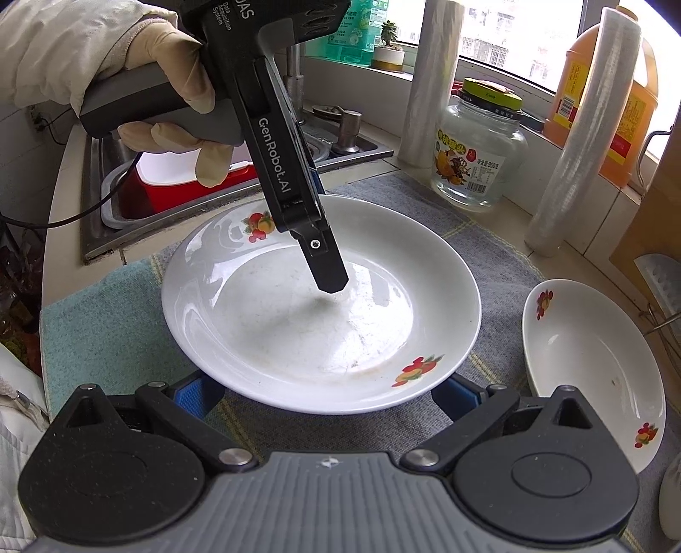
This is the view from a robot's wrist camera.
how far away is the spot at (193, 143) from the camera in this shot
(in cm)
Roughly 16.6 cm
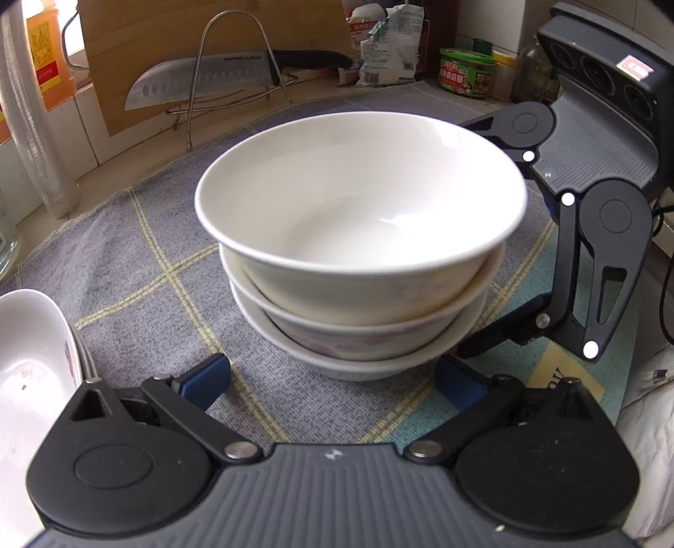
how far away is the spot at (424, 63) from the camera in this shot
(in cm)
Roughly 45.8 cm
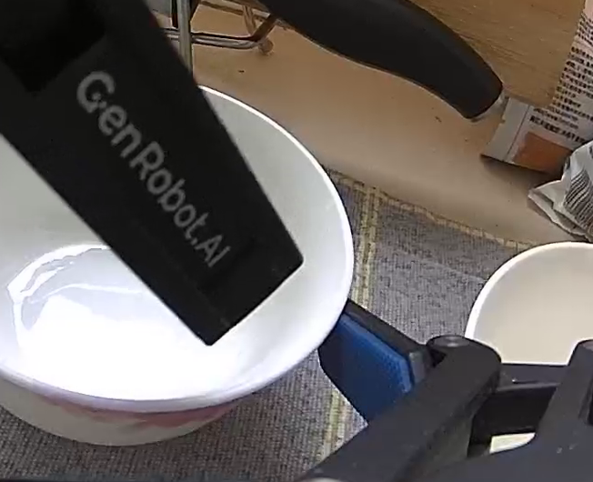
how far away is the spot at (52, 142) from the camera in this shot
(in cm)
Roughly 6.0 cm
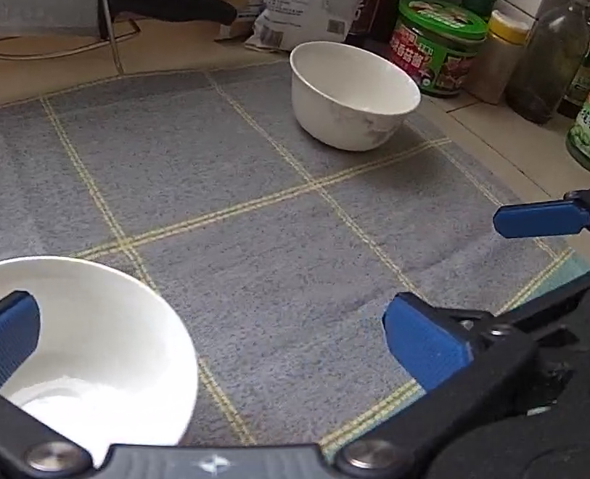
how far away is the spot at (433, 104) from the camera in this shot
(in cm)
Roughly 54.3 cm
